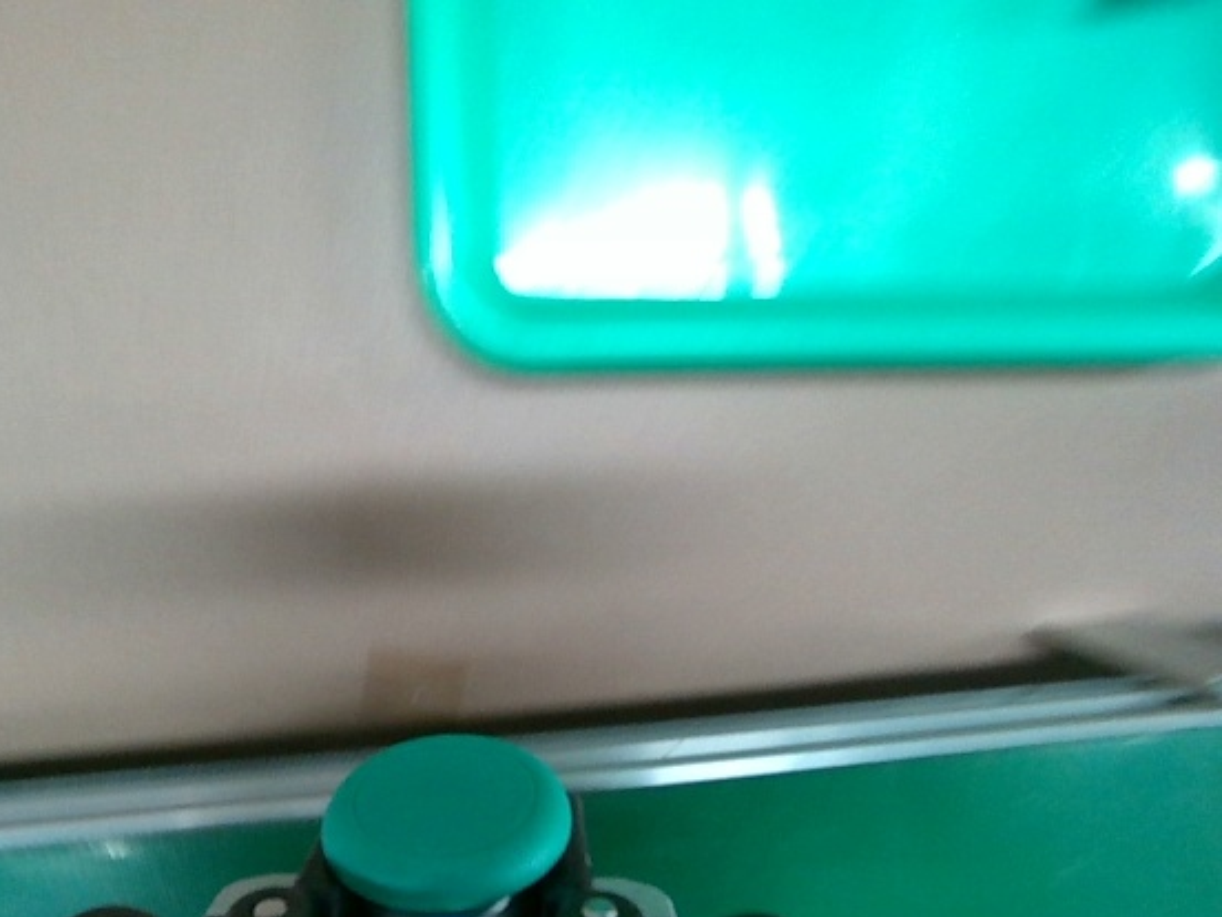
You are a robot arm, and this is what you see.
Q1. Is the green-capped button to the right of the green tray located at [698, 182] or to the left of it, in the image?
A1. Left

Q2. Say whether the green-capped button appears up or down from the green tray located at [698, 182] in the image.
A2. Down

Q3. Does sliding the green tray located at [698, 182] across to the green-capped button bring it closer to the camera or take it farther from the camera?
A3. Closer

